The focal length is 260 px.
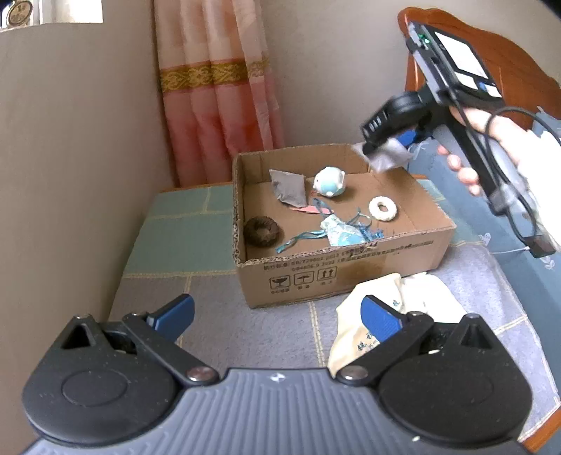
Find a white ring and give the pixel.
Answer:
(383,208)

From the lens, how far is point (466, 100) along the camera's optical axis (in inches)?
6.20

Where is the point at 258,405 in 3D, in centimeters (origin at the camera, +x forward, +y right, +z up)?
(4.9, -0.4, -3.8)

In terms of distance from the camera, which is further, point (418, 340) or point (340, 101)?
point (340, 101)

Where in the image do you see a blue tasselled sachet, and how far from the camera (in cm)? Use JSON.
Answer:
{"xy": [342, 235], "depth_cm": 31.4}

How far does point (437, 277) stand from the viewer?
28.7cm

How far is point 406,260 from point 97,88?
500mm

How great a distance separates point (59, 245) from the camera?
219mm

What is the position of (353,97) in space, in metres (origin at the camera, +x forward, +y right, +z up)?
(1.024, 0.347, 0.619)

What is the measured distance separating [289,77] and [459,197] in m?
0.805

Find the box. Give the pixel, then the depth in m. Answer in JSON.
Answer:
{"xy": [344, 270], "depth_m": 0.264}

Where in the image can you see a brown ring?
(263,229)

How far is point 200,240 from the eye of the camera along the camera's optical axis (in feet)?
1.224

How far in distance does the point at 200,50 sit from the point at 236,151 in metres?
0.309

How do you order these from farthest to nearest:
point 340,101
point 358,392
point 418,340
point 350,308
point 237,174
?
1. point 340,101
2. point 237,174
3. point 350,308
4. point 418,340
5. point 358,392

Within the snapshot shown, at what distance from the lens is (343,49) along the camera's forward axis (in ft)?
2.848

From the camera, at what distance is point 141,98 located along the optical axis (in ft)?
1.526

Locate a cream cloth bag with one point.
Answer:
[398, 306]

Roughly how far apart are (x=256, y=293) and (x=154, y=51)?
2.180 feet

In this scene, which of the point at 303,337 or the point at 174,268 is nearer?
the point at 303,337

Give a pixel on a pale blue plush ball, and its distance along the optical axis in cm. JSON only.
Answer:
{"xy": [330, 182], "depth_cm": 38.4}

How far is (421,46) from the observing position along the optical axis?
0.161 metres

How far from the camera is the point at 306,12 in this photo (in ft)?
2.453
